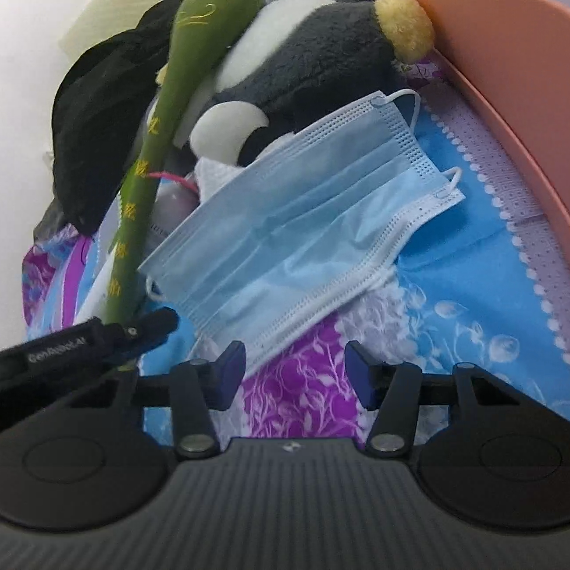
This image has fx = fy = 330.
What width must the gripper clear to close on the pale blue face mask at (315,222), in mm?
94 mm.
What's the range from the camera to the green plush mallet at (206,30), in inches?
8.1 in.
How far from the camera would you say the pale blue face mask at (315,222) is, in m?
0.189 m.
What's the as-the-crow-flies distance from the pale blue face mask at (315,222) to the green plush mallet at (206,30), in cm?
18.8 cm.
